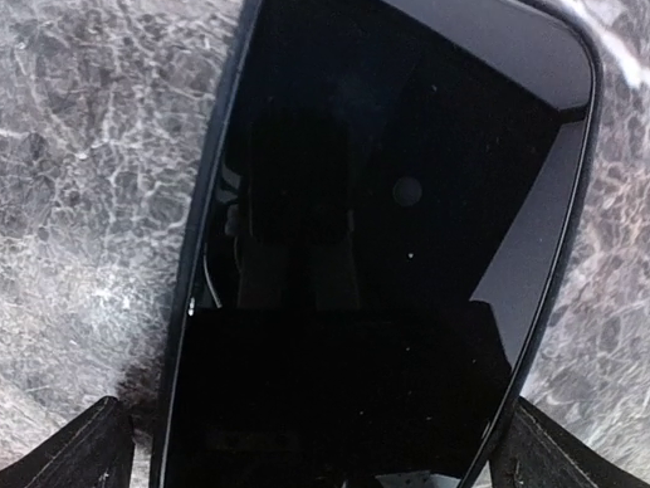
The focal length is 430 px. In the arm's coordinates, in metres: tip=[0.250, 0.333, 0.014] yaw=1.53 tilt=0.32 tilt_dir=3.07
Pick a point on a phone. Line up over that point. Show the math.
Phone: at (389, 189)
Going straight down, the gripper lands at: (310, 427)
Gap right in the image ≈ 0.017 m
Gap up in the image ≈ 0.057 m
Image right, in the arm's axes = (cos(yaw), sin(yaw)) = (cos(1.53), sin(1.53)) = (0.041, 0.999)
Image up, in the arm's axes = (-sin(yaw), cos(yaw)) = (-0.999, 0.041)
Move = gap right × image right + gap up × image up = 0.017 × (0.041, 0.999) + 0.057 × (-0.999, 0.041) = (-0.056, 0.019) m
Target = tip + move = (0.250, 0.333) + (-0.056, 0.019) = (0.194, 0.352) m
Distance to move = √((-0.056)² + 0.019²) = 0.059 m
Lined up before the move (within 0.02 m)? 0.059 ≥ 0.02, so no
